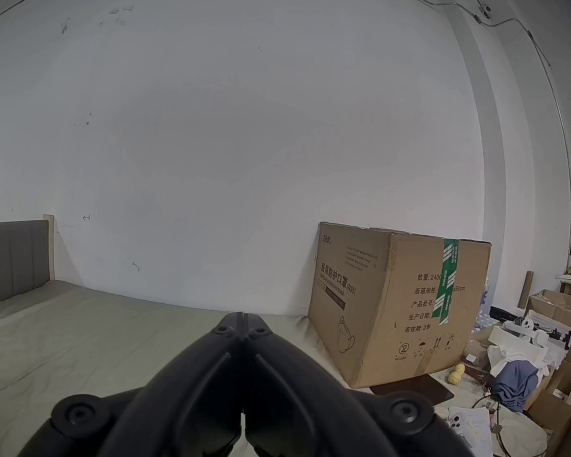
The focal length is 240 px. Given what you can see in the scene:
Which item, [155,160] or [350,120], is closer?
[155,160]

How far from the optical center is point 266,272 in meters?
1.17

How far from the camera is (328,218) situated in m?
1.21

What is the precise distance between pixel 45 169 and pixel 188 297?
1175 millimetres

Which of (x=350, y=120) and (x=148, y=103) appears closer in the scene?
(x=148, y=103)

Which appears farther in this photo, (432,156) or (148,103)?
(432,156)

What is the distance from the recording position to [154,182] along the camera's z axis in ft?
3.36

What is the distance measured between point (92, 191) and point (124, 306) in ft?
2.10

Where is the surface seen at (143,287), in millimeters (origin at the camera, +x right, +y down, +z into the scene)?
(-721, 320, 1042)

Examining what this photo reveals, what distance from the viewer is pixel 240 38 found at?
1045 mm

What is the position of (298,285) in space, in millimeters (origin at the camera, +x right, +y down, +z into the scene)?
(74, 295, 1205)

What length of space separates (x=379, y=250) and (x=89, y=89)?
1664 millimetres

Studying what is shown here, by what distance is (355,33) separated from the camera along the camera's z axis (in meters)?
1.17

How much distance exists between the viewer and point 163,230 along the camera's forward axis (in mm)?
1049

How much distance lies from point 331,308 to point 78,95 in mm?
1784

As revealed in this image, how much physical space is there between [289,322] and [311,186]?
2.226 feet

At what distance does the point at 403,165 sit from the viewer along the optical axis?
4.173ft

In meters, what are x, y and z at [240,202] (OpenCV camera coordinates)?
(-0.216, -0.124, 1.116)

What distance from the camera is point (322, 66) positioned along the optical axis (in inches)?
44.97

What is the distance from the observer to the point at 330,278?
0.99 m

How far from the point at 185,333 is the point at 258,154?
2.889 feet
